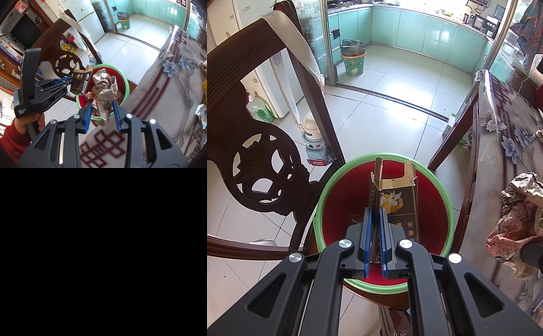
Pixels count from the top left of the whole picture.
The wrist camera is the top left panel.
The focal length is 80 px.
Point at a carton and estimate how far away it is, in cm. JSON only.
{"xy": [81, 81], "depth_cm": 21.9}
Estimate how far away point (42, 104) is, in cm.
9.2
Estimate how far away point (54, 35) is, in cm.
28.5
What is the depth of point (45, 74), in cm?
179.1
